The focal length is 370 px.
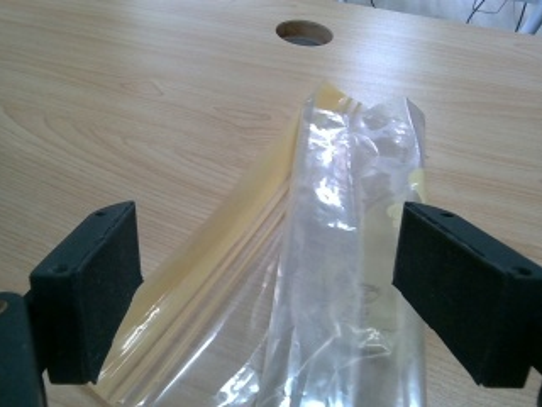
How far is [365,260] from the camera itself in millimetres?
166

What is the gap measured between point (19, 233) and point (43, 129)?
0.076 meters

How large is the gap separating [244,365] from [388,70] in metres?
0.247

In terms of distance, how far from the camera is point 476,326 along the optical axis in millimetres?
75

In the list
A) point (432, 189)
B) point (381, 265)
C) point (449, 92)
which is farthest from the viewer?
point (449, 92)

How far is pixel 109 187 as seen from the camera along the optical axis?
181mm

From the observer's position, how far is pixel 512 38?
0.356m

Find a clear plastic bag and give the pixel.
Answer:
(334, 255)

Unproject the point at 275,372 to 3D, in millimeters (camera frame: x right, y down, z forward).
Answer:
(1, 60, 132)

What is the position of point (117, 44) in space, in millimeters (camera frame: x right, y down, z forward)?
(-120, -124, 276)

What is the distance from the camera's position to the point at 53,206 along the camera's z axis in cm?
16.9

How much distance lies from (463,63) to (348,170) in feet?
0.618

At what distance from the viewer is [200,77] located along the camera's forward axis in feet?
0.844

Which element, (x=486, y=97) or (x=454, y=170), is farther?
(x=486, y=97)

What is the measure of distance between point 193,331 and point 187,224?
53mm

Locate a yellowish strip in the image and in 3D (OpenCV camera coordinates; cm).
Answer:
[214, 255], at (-2.5, 2.3, 16.2)

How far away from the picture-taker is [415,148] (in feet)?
0.656

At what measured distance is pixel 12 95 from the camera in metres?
0.220

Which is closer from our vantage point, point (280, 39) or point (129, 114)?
point (129, 114)
